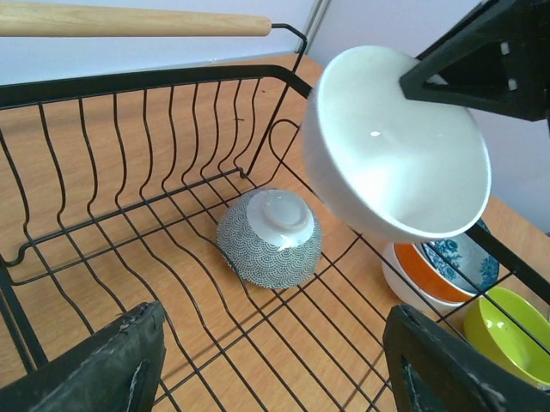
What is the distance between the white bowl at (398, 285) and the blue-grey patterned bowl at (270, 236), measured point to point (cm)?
17.0 centimetres

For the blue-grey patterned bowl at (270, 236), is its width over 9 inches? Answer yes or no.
no

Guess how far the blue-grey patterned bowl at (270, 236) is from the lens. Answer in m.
0.319 metres

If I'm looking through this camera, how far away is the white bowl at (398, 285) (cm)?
38.1 centimetres

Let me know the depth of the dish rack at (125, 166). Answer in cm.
35.5 centimetres

